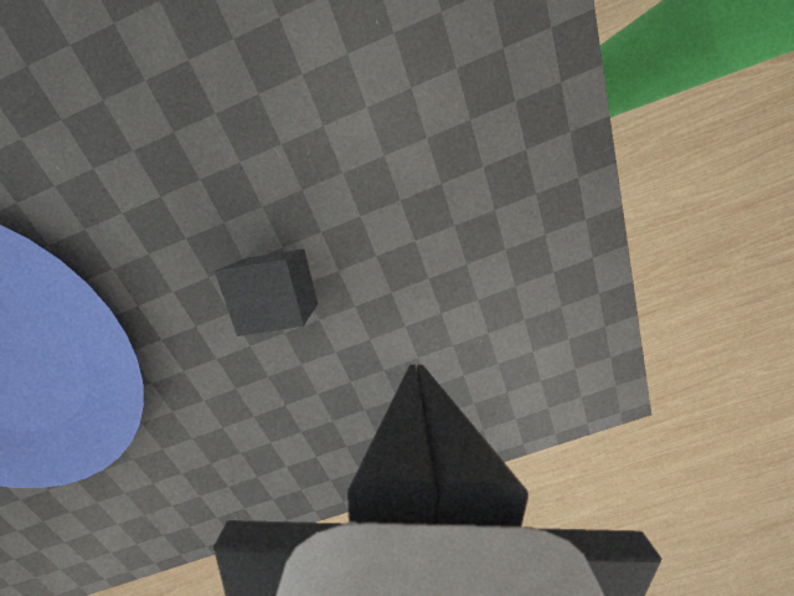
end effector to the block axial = 6.7 centimeters.
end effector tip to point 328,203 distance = 14.6 centimeters.
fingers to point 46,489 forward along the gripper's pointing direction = 9.8 centimeters.
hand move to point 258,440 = 13.6 centimeters left, 13.9 centimeters down, 10.7 centimeters forward.
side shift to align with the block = 8.9 centimeters left.
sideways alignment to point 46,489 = 34.2 centimeters left.
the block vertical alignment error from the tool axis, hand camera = 1.7 centimeters up.
